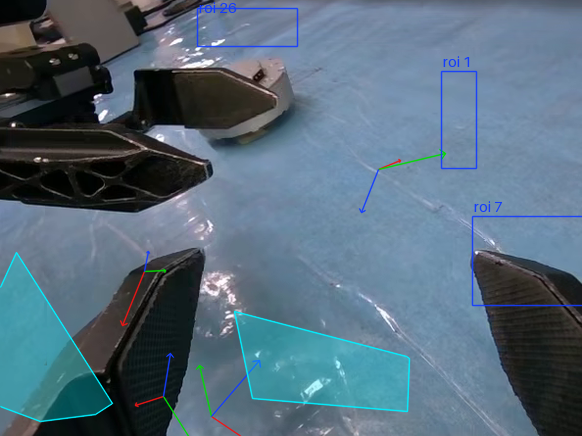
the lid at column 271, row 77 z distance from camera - 309 millimetres
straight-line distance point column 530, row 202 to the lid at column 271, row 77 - 208 millimetres
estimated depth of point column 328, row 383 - 149 millimetres
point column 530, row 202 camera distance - 183 millimetres
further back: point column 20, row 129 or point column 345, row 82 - point column 345, row 82
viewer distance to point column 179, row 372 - 84 millimetres
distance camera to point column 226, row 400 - 158 millimetres
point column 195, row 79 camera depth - 176 millimetres
